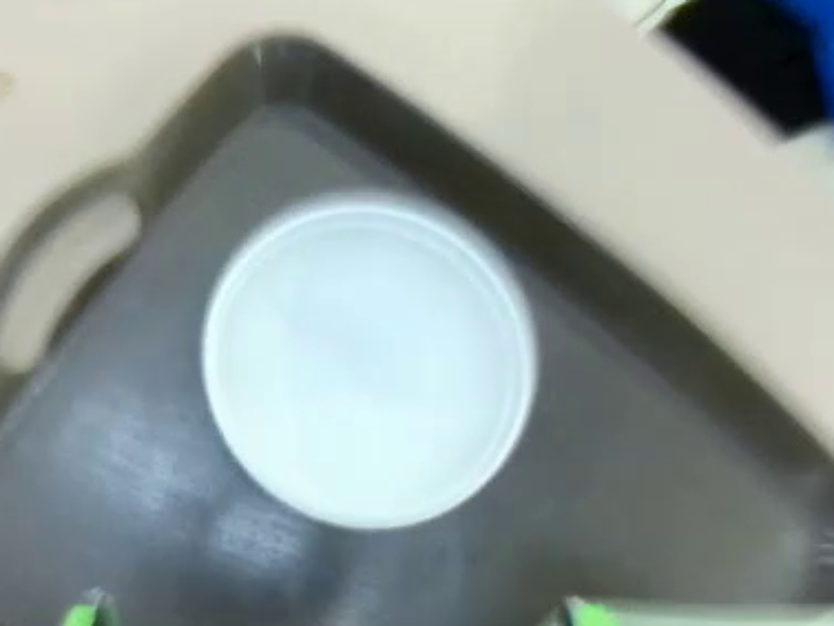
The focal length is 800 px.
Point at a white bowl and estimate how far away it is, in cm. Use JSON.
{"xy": [370, 359], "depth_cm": 31.1}
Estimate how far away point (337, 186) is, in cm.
33.1
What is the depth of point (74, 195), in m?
0.284
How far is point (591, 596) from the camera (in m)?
0.327
